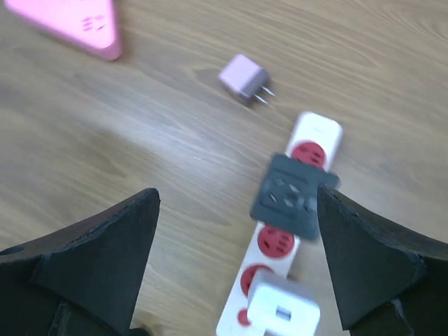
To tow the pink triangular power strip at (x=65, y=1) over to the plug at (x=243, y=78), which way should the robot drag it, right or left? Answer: right
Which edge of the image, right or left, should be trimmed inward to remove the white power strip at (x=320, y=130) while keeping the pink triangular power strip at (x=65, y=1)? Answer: right
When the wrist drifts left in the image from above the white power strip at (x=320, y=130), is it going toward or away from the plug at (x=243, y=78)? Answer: toward
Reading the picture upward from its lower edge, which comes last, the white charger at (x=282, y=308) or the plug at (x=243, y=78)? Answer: the plug
